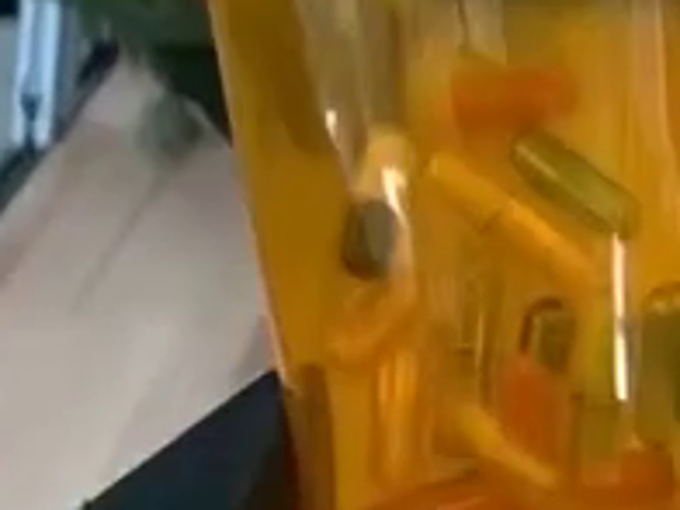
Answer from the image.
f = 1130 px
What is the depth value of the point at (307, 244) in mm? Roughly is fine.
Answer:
91 millimetres
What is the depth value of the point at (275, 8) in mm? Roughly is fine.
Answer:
91 millimetres
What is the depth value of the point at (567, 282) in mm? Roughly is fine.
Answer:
83 millimetres
